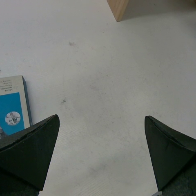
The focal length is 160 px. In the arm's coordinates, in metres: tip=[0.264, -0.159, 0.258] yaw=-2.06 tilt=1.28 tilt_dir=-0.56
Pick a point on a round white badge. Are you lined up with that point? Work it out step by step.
Round white badge: at (12, 118)
Spot straight below the gripper: (81, 145)
Error right in the image ~ -0.143 m
Error up in the image ~ 0.042 m
Image right, in the arm's axes = (cos(yaw), sin(yaw)) = (cos(-2.06), sin(-2.06)) = (-0.470, -0.883)
Image up, in the arm's axes = (-sin(yaw), cos(yaw)) = (0.883, -0.470)
Move = error right * image right + error up * image up = -0.143 * (-0.470, -0.883) + 0.042 * (0.883, -0.470) = (0.104, 0.107) m
Goal = tip + move = (0.264, -0.159) + (0.104, 0.107) = (0.368, -0.052) m
Length of the move = sqrt(0.104**2 + 0.107**2) = 0.149 m
Lined up (within 0.02 m)? 0.149 >= 0.02, so no
